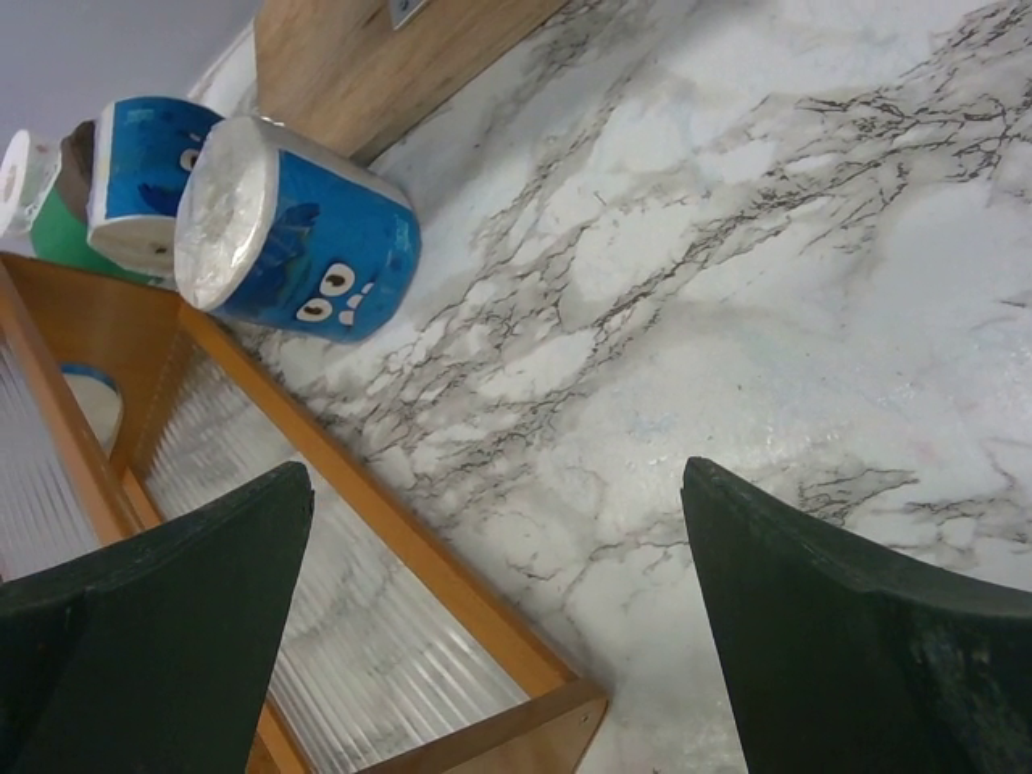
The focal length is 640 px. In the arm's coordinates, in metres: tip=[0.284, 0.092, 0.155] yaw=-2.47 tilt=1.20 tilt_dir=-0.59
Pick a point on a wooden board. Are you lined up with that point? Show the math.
Wooden board: at (349, 81)
Spot straight below the gripper: (726, 495)
Offset right in the picture ≈ -0.235 m
Offset up in the picture ≈ 0.299 m
Picture right, in the arm's axes = (cos(yaw), sin(yaw)) = (cos(-2.47), sin(-2.47)) = (-0.783, -0.622)
Picture up, in the arm's axes = (-sin(yaw), cos(yaw)) = (0.622, -0.783)
Move = offset right · picture right + offset up · picture up = -0.235 · (-0.783, -0.622) + 0.299 · (0.622, -0.783) = (0.370, -0.088) m
Goal = tip + move = (0.284, 0.092) + (0.370, -0.088) = (0.654, 0.004) m
Distance to move = √(0.370² + (-0.088)²) = 0.380 m
Lined up (within 0.02 m)? 0.380 ≥ 0.02, so no
